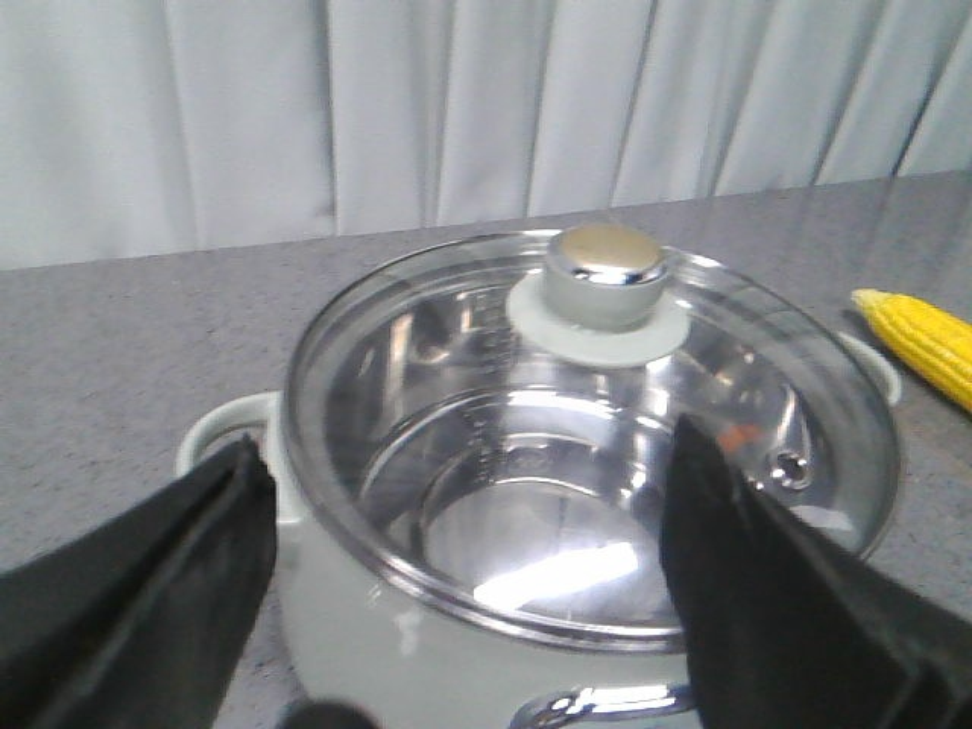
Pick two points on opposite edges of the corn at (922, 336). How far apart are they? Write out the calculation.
Real size ≈ 4.3 cm
Endpoints: (904, 360), (943, 311)
Size in pixels = √((943 - 904)² + (360 - 311)²) = 63 px
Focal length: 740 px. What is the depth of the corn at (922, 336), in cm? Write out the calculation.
Distance = focal length × real size / size in pixels = 740 × 4.3 / 63 = 50.5 cm
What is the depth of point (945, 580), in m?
0.39
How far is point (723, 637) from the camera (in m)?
0.09
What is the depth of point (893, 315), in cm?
55.9
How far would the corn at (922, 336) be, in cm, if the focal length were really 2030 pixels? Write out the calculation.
Distance = focal length × real size / size in pixels = 2030 × 4.3 / 63 = 138.6 cm
